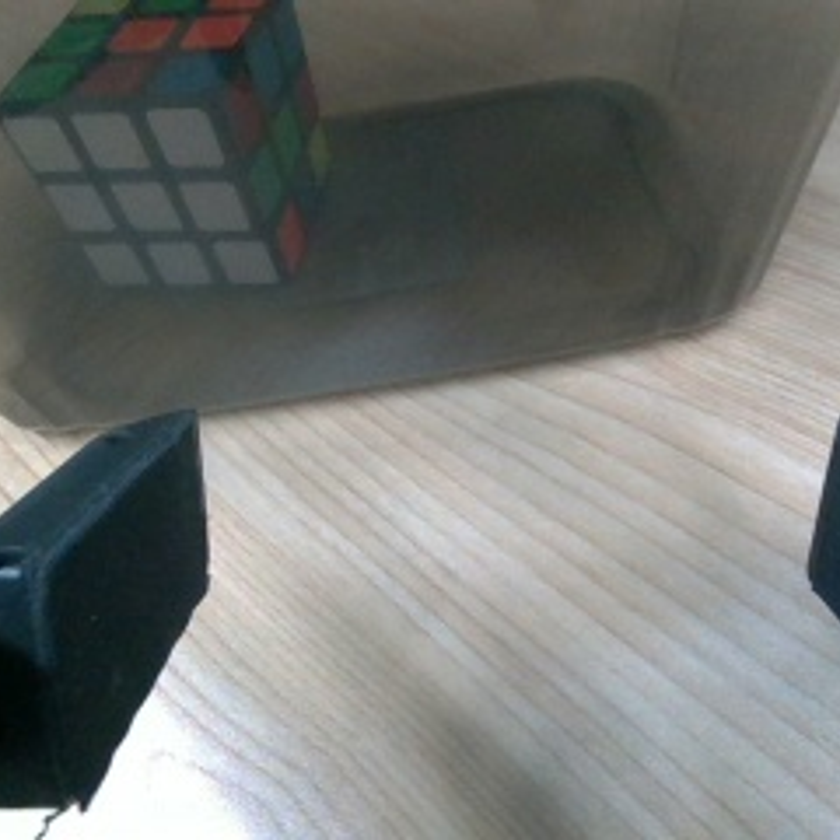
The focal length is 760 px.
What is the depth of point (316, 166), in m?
0.129
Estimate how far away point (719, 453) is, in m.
0.163
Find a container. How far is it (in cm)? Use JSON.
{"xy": [169, 201], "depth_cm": 13.2}
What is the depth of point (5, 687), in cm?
6.5
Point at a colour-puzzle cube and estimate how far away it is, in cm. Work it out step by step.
Position in the image: (159, 113)
Endpoints: (12, 143), (323, 143)
Span in pixels = 323 − 12 = 311 px
Real span ≈ 4.9 cm
Distance = focal length × real span / span in pixels = 760 × 4.9 / 311 = 12.0 cm
